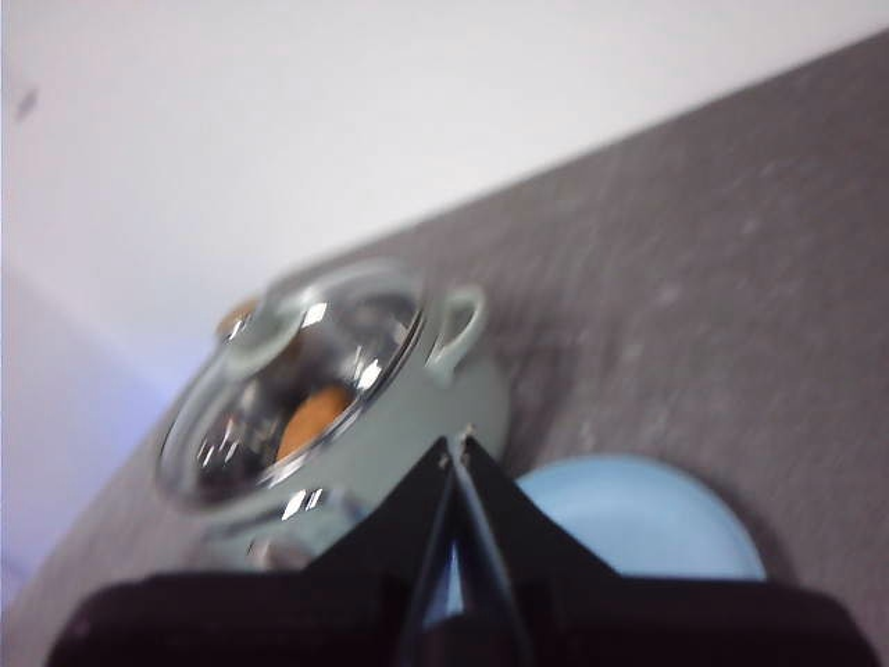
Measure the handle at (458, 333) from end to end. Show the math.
Real size ≈ 7.4 cm
Edge pixels: (444, 386), (472, 285)
Apparent size = √((472 - 444)² + (386 - 285)²) = 105 px
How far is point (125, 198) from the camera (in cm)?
107.5
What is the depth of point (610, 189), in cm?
68.7
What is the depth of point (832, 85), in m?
0.592
